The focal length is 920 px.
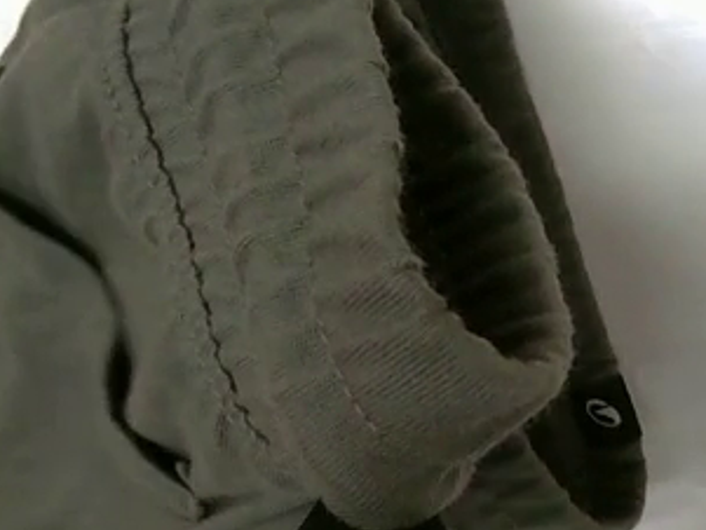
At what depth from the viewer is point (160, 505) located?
0.230 meters

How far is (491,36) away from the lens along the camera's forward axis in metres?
0.202

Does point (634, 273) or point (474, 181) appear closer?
point (474, 181)

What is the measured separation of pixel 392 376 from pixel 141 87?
7.6cm

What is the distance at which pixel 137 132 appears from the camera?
0.164 metres

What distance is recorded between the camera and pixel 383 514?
114 mm

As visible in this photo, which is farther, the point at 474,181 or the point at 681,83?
the point at 681,83

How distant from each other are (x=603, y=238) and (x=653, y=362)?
34 mm

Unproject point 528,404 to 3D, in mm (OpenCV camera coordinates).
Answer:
(23, 18, 118)

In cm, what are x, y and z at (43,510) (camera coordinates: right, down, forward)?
(-8.9, 7.0, 26.2)

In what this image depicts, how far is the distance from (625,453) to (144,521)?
0.124 m

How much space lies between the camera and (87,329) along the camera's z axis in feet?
0.795

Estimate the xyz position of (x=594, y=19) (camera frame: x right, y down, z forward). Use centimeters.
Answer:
(5.7, -5.6, 21.9)

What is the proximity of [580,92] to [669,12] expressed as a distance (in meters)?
0.026

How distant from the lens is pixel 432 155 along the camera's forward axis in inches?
6.10

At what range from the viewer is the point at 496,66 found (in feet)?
0.667

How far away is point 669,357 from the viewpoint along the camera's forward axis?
0.228 metres

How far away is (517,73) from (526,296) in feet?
0.242

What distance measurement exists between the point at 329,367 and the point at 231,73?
0.051 m

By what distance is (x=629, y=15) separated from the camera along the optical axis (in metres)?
0.215
